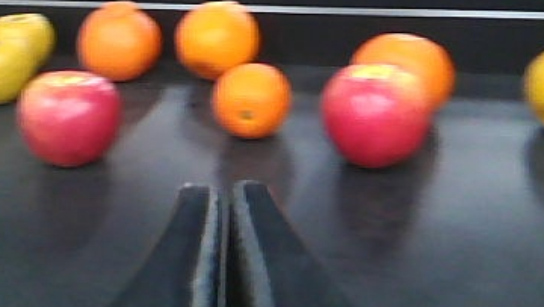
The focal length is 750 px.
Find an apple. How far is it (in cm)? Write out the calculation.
Position in the image: (68, 108)
Edge pixels: (17, 118), (120, 118)
Apparent size = 120 - 17 = 103 px
True size ~ 9.5 cm
Distance from the camera = focal length * true size / apparent size = 750 * 9.5 / 103 = 69.2 cm
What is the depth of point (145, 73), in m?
0.940
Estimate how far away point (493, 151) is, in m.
0.702
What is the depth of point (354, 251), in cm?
57.2
